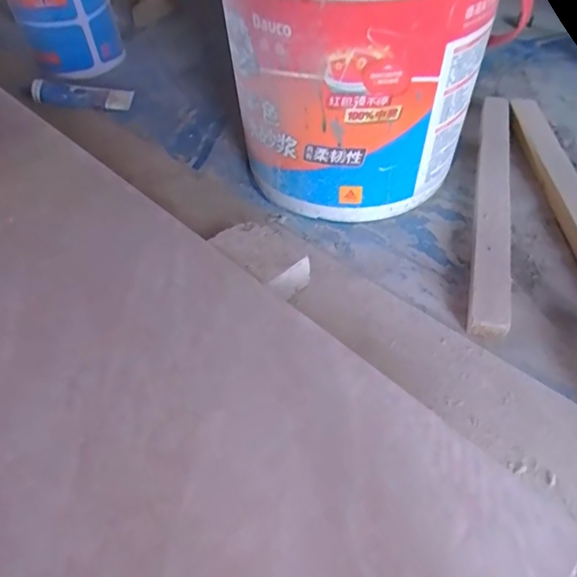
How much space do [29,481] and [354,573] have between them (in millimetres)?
234

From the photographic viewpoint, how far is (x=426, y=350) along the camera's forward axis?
1.550 ft

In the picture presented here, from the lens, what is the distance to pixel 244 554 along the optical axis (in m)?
0.31

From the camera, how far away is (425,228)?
590 millimetres

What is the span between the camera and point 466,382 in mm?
447

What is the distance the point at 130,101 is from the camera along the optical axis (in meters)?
0.86

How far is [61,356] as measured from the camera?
42.1 cm

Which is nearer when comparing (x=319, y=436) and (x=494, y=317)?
(x=319, y=436)

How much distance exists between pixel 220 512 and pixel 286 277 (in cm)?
23.6

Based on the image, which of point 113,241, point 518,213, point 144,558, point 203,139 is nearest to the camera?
point 144,558

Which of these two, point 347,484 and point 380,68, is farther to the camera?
point 380,68

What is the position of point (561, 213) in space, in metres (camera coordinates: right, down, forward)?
(0.332, -0.091, 0.590)

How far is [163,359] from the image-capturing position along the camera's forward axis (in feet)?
1.34

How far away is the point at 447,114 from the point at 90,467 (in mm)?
483

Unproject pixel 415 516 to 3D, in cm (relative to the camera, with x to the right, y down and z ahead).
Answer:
(8.5, 15.2, 32.3)

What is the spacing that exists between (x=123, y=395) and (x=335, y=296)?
0.794ft

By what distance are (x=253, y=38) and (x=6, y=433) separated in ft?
1.38

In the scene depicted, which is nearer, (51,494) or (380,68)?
(51,494)

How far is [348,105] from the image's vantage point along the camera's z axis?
48.6 cm

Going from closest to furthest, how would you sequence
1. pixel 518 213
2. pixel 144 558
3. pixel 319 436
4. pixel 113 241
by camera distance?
pixel 144 558
pixel 319 436
pixel 113 241
pixel 518 213

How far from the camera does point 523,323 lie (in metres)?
0.50

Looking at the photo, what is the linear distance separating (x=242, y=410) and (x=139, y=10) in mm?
1102

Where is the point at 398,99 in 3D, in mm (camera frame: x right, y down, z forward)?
(110, -188, 483)
